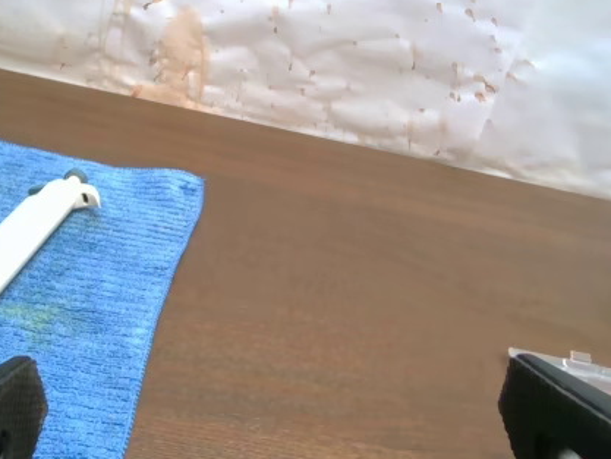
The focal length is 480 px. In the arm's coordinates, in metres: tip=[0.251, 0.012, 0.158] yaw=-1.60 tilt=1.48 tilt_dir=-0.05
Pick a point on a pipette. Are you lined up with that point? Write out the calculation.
Pipette: pixel (0, 267)
Where the gripper would land, going straight down: below the picture
Gap right in the picture ≈ -0.153 m
Gap up in the picture ≈ 0.166 m
Picture right, in the arm's axes = (cos(yaw), sin(yaw)) = (cos(-1.60), sin(-1.60)) = (-0.029, -1.000)
Picture up, in the arm's axes = (-sin(yaw), cos(yaw)) = (1.000, -0.029)
Move = gap right × picture right + gap up × picture up = -0.153 × (-0.029, -1.000) + 0.166 × (1.000, -0.029) = (0.170, 0.148) m
Goal = tip + move = (0.251, 0.012) + (0.170, 0.148) = (0.421, 0.160) m
Length of the move = √(0.170² + 0.148²) = 0.225 m
Lined up (within 0.02 m)? 0.225 ≥ 0.02, so no
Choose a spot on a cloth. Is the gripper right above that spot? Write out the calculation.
Cloth: pixel (95, 327)
Where the gripper would land, going straight down: below the picture
Gap right in the picture ≈ -0.082 m
Gap up in the picture ≈ 0.145 m
Picture right, in the arm's axes = (cos(yaw), sin(yaw)) = (cos(-1.60), sin(-1.60)) = (-0.029, -1.000)
Picture up, in the arm's axes = (-sin(yaw), cos(yaw)) = (1.000, -0.029)
Move = gap right × picture right + gap up × picture up = -0.082 × (-0.029, -1.000) + 0.145 × (1.000, -0.029) = (0.147, 0.078) m
Goal = tip + move = (0.251, 0.012) + (0.147, 0.078) = (0.398, 0.090) m
Length of the move = √(0.147² + 0.078²) = 0.166 m
Lined up (within 0.02 m)? 0.166 ≥ 0.02, so no
